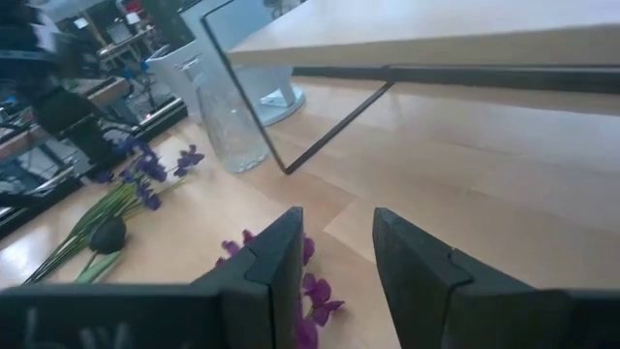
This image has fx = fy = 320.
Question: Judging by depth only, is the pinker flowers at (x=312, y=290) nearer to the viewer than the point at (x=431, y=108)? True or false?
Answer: True.

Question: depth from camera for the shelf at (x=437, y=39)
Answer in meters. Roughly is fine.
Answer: 0.13 m.

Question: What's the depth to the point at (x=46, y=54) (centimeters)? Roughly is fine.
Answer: 43 cm.

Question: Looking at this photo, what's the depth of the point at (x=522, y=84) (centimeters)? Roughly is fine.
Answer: 32 cm.

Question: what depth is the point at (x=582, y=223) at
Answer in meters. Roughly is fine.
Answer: 0.19 m.

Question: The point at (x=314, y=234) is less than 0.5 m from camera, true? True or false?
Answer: True.

